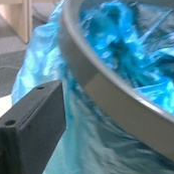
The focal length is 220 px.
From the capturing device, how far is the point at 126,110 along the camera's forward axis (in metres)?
0.114

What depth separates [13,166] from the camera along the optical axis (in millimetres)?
73

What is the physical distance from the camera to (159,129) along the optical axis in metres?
0.101

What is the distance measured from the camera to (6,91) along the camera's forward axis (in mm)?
1369

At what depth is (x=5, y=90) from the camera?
4.520 feet

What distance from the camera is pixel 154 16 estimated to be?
265 mm

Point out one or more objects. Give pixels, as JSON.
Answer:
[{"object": "grey ring", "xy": [129, 106]}]

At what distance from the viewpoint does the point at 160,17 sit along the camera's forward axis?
26.5cm

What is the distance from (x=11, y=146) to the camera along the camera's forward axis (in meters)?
0.071

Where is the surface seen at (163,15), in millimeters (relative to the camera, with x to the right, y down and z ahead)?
(98, -92, 265)
